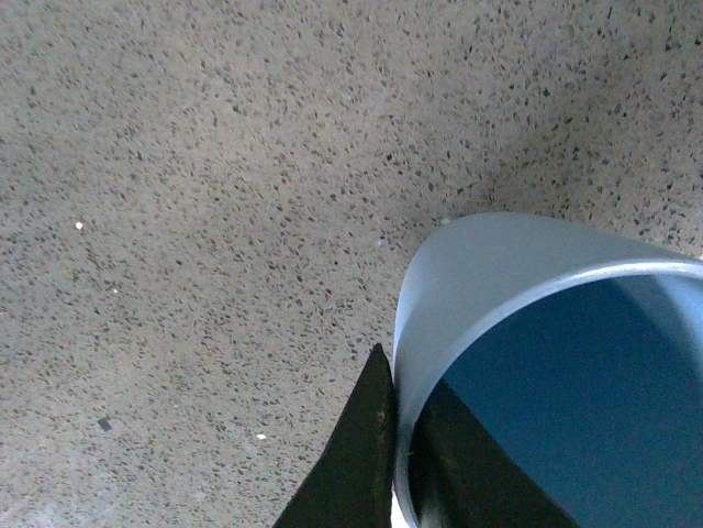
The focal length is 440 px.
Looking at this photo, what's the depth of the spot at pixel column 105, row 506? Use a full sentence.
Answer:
From the lens, the spot at pixel column 105, row 506 is about 23.6 centimeters away.
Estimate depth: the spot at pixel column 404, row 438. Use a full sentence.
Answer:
The estimated depth of the spot at pixel column 404, row 438 from the camera is 8.1 centimeters.
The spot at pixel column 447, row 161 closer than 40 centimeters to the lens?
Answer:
Yes.
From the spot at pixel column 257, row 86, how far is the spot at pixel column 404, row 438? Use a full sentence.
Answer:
distance from the spot at pixel column 257, row 86 to the spot at pixel column 404, row 438 is roughly 15.9 centimeters
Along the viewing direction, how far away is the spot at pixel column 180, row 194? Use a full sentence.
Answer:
The range from the camera to the spot at pixel column 180, row 194 is 19.8 centimeters.
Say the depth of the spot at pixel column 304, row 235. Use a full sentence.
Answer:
The camera depth at the spot at pixel column 304, row 235 is 19.3 centimeters.
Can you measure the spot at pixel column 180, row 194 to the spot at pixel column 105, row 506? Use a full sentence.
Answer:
The actual distance between the spot at pixel column 180, row 194 and the spot at pixel column 105, row 506 is close to 17.6 centimeters.
